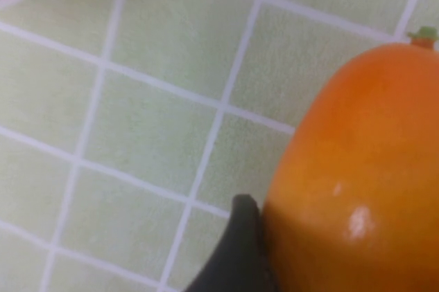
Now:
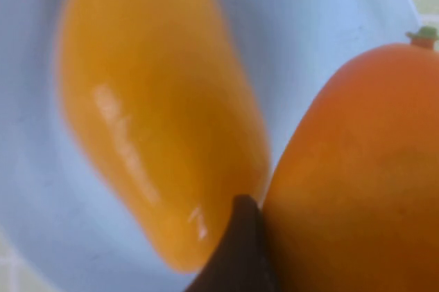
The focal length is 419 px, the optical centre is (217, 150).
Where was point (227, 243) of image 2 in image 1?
on the gripper
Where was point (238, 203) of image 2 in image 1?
on the gripper
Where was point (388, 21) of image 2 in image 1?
out of view
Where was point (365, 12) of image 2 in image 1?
out of view
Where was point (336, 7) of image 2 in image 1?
out of view
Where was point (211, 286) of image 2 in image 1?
on the gripper
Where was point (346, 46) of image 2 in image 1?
out of view
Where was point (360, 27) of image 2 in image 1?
out of view
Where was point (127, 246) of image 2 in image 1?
out of view
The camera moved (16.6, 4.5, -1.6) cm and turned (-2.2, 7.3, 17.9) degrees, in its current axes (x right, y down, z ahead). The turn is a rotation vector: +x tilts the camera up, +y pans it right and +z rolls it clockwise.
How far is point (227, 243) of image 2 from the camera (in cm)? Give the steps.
In image 1: it moves with the camera, so can't triangulate
Estimated depth ≈ 8.8 cm
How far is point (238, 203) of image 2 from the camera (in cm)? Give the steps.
In image 1: it moves with the camera, so can't triangulate
Estimated depth ≈ 10.9 cm
